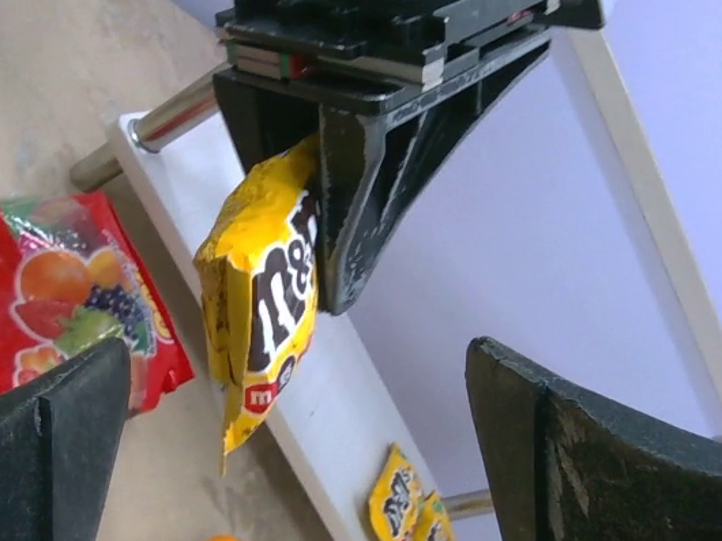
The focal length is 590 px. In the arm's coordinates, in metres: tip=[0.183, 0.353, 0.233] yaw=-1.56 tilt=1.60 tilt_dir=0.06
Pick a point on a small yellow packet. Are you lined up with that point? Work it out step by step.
Small yellow packet: at (255, 260)
Spot straight below the gripper: (259, 363)
Gap right in the picture ≈ -0.018 m
Gap up in the picture ≈ 0.017 m
Picture right, in the arm's axes = (cos(yaw), sin(yaw)) = (cos(-1.56), sin(-1.56)) = (0.011, -1.000)
Picture up, in the arm's axes = (-sin(yaw), cos(yaw)) = (1.000, 0.011)
Move = gap right × picture right + gap up × picture up = -0.018 × (0.011, -1.000) + 0.017 × (1.000, 0.011) = (0.017, 0.018) m
Goal = tip + move = (0.183, 0.353) + (0.017, 0.018) = (0.200, 0.371) m
Length of the move = √(0.017² + 0.018²) = 0.025 m
Lined up (within 0.02 m)? 0.025 ≥ 0.02, so no
